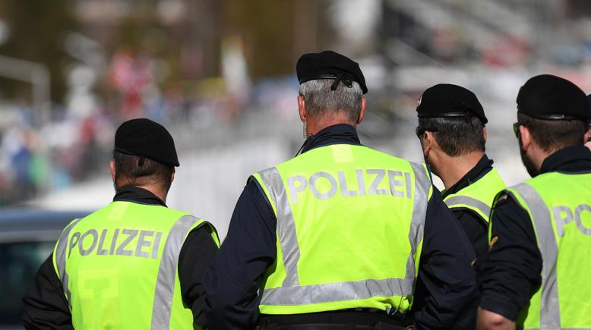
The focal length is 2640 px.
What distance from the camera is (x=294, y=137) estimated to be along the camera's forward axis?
146 feet

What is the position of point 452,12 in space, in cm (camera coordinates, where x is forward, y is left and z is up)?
(4088, -242, 236)

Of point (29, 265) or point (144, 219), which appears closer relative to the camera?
point (144, 219)

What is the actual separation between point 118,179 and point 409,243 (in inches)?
50.8

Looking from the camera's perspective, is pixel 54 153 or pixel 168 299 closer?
pixel 168 299

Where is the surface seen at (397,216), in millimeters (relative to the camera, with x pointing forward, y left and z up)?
(8230, -318, -161)

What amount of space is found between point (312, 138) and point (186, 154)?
36.8m

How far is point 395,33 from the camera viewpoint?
3559 centimetres

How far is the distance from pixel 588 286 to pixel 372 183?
29.1 inches

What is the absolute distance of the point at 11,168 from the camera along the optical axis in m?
53.9

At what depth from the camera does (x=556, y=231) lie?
8.04m

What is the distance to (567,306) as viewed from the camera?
8110 millimetres

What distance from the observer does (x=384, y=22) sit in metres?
34.6

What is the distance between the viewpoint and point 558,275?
8.07 meters

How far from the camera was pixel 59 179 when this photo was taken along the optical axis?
5595cm

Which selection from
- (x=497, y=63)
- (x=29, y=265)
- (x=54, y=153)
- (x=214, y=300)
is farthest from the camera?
(x=54, y=153)

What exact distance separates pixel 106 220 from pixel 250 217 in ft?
3.04

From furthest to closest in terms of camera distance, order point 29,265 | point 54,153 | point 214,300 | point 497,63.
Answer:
point 54,153 > point 497,63 > point 29,265 > point 214,300

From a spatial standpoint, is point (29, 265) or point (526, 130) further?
point (29, 265)

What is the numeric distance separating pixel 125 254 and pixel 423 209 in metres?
1.06

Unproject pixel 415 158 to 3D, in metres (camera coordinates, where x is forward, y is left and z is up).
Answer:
(33.58, -1.53, 0.09)

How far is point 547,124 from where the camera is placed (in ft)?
27.8

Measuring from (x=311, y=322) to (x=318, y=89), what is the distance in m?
0.87
